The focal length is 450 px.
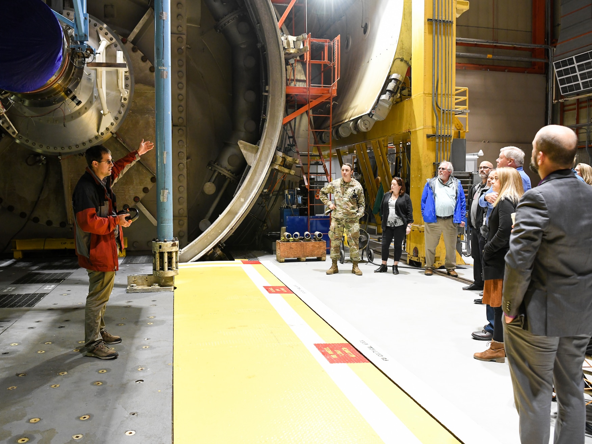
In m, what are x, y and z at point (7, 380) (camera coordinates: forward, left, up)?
(2.84, 1.81, -1.00)

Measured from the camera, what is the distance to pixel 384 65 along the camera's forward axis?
8068 millimetres

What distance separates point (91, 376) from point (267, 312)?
1.81m

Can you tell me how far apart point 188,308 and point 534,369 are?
11.2ft

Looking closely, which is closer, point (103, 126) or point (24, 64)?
point (24, 64)

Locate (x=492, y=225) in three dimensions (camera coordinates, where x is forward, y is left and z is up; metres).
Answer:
(3.18, -1.38, -0.02)

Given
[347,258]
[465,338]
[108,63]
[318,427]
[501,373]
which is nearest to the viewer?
[318,427]

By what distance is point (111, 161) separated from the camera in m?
3.51

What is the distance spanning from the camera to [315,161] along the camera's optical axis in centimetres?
1233

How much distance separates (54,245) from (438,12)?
711 centimetres

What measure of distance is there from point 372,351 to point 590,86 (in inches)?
527

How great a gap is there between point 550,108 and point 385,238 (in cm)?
1144

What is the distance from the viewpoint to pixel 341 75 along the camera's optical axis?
35.3 ft

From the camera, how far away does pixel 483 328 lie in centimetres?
382

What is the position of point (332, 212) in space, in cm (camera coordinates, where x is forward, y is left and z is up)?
(667, -53, 14)

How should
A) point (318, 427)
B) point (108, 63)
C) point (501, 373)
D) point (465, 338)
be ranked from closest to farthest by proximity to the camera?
point (318, 427) < point (501, 373) < point (465, 338) < point (108, 63)

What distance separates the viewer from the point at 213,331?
3.82 meters

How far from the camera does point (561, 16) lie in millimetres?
13901

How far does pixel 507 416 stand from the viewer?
248 centimetres

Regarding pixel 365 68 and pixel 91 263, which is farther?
pixel 365 68

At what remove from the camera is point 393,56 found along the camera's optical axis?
25.5ft

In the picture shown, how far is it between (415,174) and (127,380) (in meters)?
5.51

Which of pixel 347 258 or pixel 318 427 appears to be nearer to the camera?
pixel 318 427
